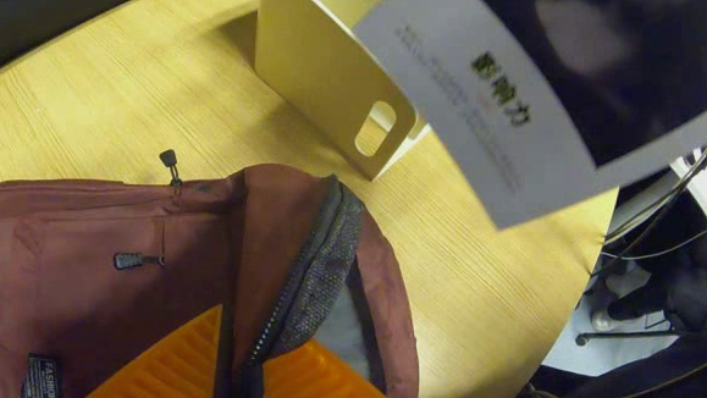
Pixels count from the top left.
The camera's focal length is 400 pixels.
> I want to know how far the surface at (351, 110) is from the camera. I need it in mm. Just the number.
388
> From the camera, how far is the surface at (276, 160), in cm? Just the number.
42
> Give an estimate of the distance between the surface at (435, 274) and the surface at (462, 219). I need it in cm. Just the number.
9
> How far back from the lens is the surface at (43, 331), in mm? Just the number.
195
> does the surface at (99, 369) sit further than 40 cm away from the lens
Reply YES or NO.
NO
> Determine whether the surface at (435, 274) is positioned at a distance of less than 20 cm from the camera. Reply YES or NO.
NO
